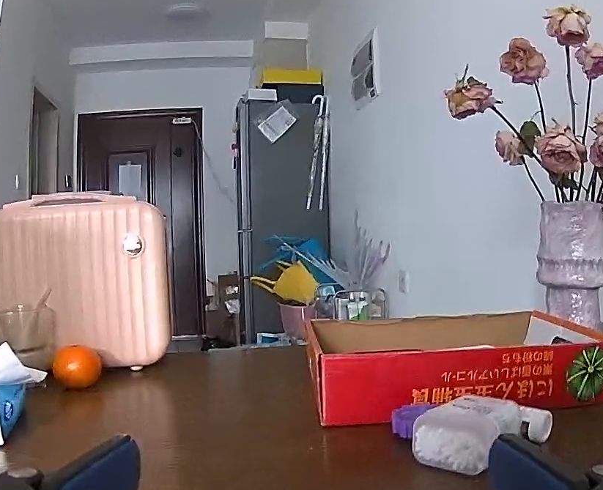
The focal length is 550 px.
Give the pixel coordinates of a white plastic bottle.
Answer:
[466,436]

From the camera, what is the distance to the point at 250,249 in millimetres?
3461

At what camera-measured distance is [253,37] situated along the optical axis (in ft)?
15.32

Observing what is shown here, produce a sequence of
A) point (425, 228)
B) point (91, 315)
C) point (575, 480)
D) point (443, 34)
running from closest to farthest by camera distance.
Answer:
point (575, 480) < point (91, 315) < point (443, 34) < point (425, 228)

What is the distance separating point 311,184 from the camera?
3.51 metres

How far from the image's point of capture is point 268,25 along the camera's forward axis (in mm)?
4100

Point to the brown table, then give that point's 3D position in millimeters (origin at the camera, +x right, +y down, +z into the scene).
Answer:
(231, 425), at (-69, 175, 514)

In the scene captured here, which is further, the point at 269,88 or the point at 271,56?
the point at 271,56

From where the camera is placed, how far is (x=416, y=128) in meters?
2.15

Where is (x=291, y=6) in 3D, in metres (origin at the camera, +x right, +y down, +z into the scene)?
(-0.079, -1.789, 3.820)

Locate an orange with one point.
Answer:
(78, 366)

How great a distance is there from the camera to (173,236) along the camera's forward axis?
16.624ft

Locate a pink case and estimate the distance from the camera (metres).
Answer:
[70,278], 0.708 metres

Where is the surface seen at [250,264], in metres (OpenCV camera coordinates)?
(-0.323, 0.118, 3.451)

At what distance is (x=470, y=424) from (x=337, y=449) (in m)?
0.12

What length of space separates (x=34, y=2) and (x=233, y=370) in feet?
11.87

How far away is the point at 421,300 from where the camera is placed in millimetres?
2129

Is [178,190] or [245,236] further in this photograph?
[178,190]

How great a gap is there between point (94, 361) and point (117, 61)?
15.175 feet

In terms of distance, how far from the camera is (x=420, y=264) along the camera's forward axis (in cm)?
215.2

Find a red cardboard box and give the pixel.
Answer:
(466,384)

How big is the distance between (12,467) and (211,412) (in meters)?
0.22
